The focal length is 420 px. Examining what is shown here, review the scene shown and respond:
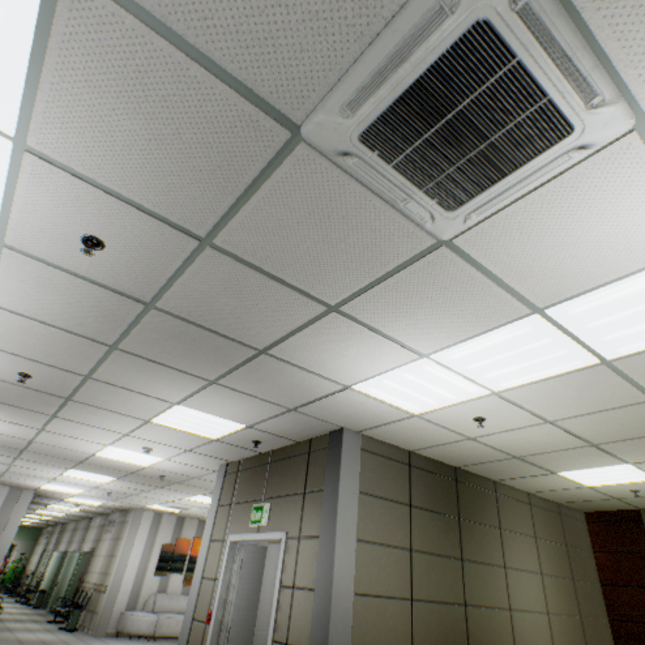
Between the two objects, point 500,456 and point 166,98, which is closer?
point 166,98

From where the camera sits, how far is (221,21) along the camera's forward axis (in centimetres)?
148

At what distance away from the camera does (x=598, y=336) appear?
2978 mm

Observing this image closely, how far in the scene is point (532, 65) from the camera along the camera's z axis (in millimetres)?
1434

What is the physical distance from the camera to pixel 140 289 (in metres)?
3.08

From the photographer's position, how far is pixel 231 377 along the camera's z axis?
14.1 feet

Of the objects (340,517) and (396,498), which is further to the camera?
(396,498)

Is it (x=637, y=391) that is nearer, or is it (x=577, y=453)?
(x=637, y=391)

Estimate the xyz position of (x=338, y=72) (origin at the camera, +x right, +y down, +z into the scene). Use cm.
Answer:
(7, -99, 159)

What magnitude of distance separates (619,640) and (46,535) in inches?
1112

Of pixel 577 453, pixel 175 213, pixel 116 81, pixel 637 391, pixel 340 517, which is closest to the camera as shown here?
pixel 116 81

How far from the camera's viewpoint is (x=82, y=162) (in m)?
2.13

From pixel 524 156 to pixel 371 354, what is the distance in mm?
2130

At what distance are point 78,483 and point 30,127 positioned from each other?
448 inches

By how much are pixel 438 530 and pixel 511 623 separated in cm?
173

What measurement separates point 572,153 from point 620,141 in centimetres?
21

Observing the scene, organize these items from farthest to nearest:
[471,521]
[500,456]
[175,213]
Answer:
1. [471,521]
2. [500,456]
3. [175,213]

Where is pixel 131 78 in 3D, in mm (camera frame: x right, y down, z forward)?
(-795, -1019, 1715)

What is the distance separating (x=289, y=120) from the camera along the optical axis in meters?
1.81

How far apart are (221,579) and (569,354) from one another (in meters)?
5.55

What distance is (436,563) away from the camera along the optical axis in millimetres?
5451

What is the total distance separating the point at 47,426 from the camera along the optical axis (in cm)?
660

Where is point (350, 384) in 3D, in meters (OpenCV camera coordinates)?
(0.28, 0.60, 4.15)
